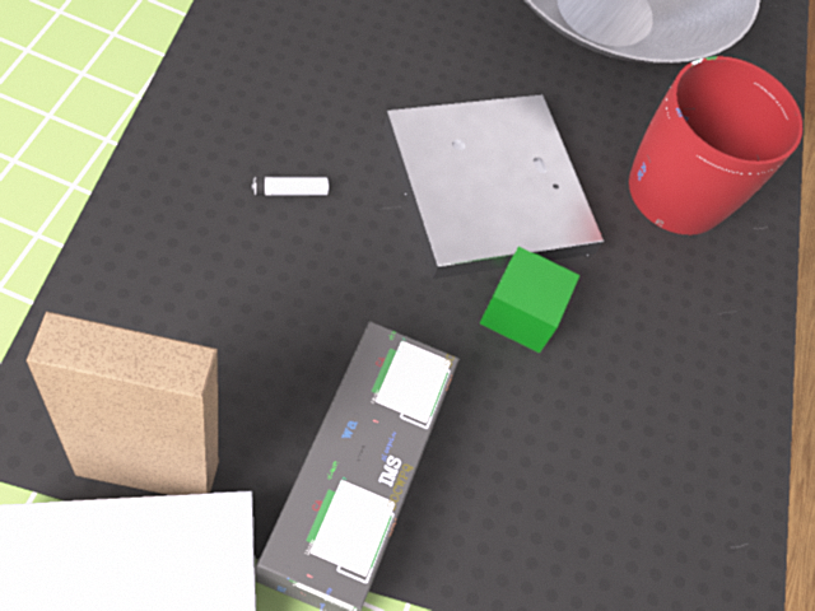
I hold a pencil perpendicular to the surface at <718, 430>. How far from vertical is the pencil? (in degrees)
0 deg
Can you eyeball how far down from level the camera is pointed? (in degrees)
60 deg
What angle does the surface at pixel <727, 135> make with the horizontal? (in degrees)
85 deg
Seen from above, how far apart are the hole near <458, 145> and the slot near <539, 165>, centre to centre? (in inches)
2.1 inches
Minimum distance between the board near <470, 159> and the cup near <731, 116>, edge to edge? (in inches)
1.5 inches
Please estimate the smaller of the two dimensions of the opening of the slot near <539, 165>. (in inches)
0.3 inches
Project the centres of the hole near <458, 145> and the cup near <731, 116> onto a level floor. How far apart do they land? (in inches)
6.0 inches
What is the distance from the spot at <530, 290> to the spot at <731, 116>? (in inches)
7.7 inches
